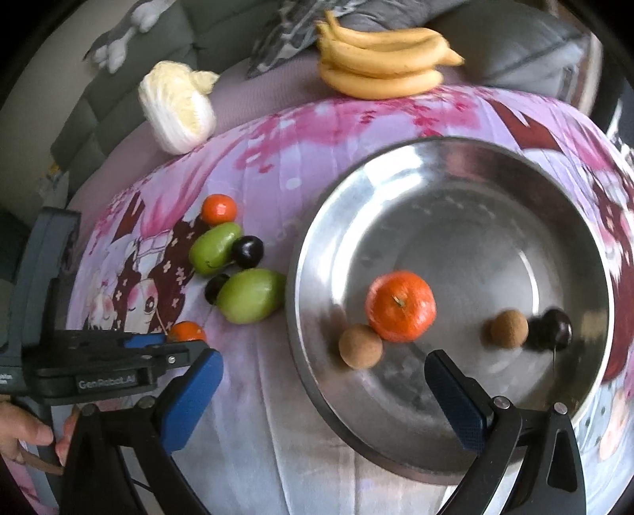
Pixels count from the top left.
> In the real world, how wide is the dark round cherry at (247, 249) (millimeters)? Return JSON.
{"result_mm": 26}
